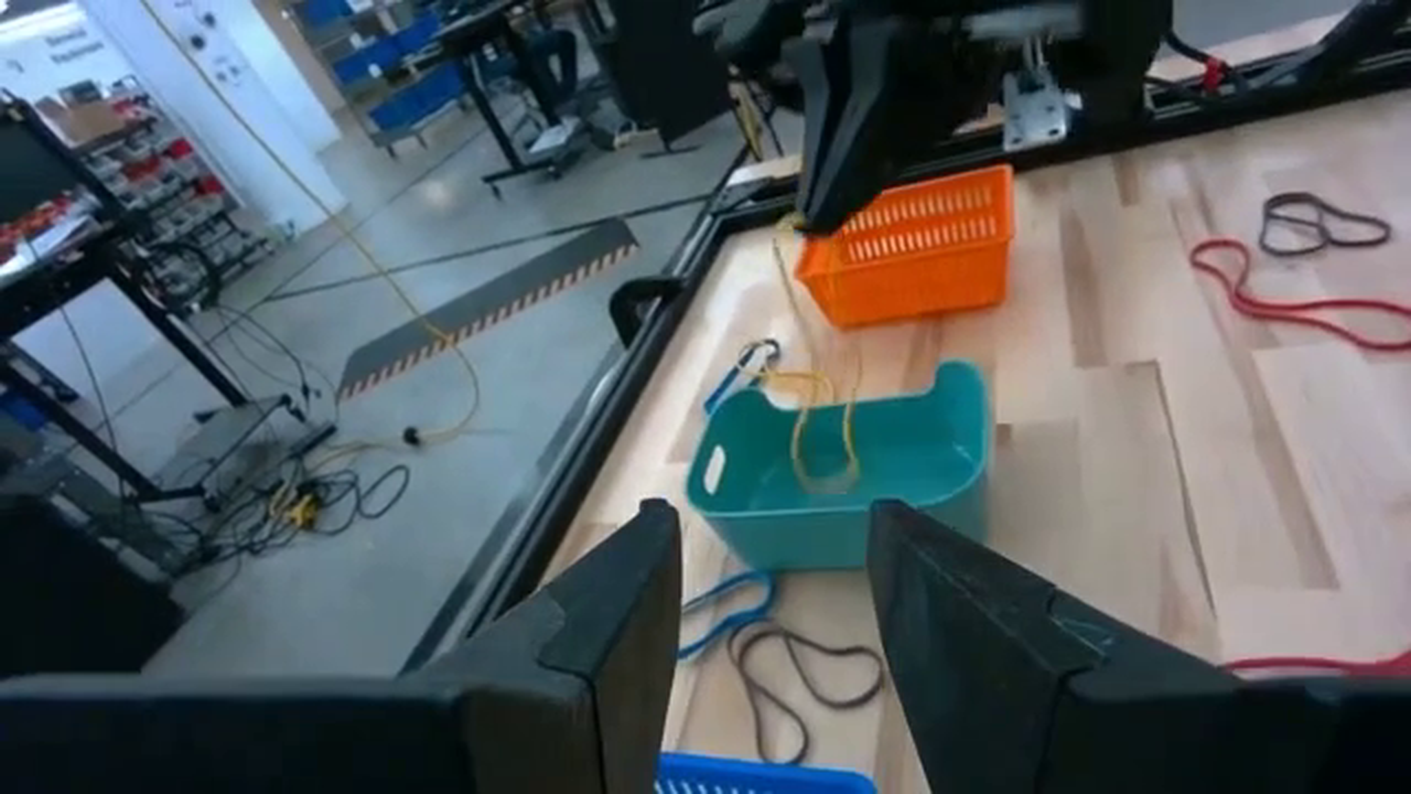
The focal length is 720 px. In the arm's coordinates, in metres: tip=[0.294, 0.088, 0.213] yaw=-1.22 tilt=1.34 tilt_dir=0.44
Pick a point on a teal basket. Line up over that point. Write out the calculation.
Teal basket: at (790, 530)
Spot straight below the gripper: below the image
Error right in the image ≈ -0.035 m
Error up in the image ≈ 0.173 m
Image right, in the arm's axes = (cos(yaw), sin(yaw)) = (cos(-1.22), sin(-1.22)) = (0.344, -0.939)
Image up, in the arm's axes = (-sin(yaw), cos(yaw)) = (0.939, 0.344)
Move = error right × image right + error up × image up = -0.035 × (0.344, -0.939) + 0.173 × (0.939, 0.344) = (0.150, 0.092) m
Target = tip + move = (0.294, 0.088) + (0.150, 0.092) = (0.444, 0.180) m
Length of the move = √(0.150² + 0.092²) = 0.176 m
Already lined up (within 0.02 m)? 0.176 ≥ 0.02, so no
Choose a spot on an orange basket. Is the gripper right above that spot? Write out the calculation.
Orange basket: at (913, 261)
Spot straight below the gripper: below the image
Error right in the image ≈ 0.078 m
Error up in the image ≈ 0.375 m
Image right, in the arm's axes = (cos(yaw), sin(yaw)) = (cos(-1.22), sin(-1.22)) = (0.344, -0.939)
Image up, in the arm's axes = (-sin(yaw), cos(yaw)) = (0.939, 0.344)
Move = error right × image right + error up × image up = 0.078 × (0.344, -0.939) + 0.375 × (0.939, 0.344) = (0.379, 0.056) m
Target = tip + move = (0.294, 0.088) + (0.379, 0.056) = (0.673, 0.144) m
Length of the move = √(0.379² + 0.056²) = 0.383 m
Lined up (within 0.02 m)? 0.383 ≥ 0.02, so no
